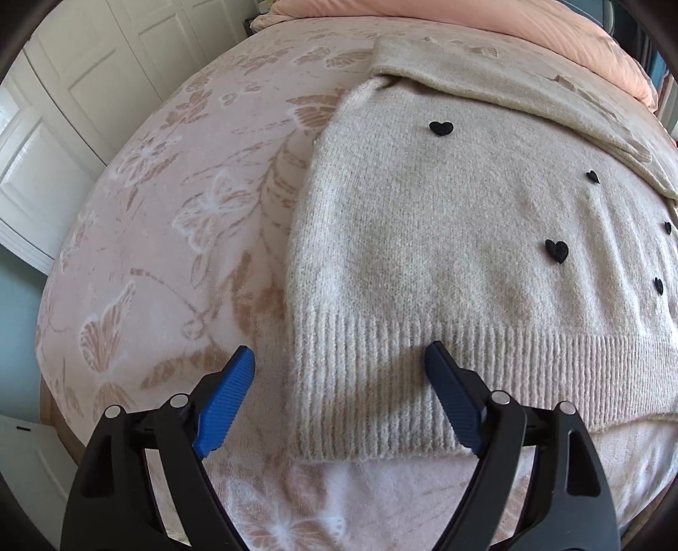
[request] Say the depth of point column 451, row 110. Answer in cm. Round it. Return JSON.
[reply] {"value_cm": 18}
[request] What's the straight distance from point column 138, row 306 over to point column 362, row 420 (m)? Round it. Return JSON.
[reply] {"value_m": 0.17}
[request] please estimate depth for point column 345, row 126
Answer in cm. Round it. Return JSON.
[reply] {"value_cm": 17}
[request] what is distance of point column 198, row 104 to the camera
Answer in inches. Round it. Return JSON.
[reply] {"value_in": 11}
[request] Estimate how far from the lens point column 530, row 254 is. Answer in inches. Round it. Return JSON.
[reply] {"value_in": 5}
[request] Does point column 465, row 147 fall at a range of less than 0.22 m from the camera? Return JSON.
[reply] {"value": true}
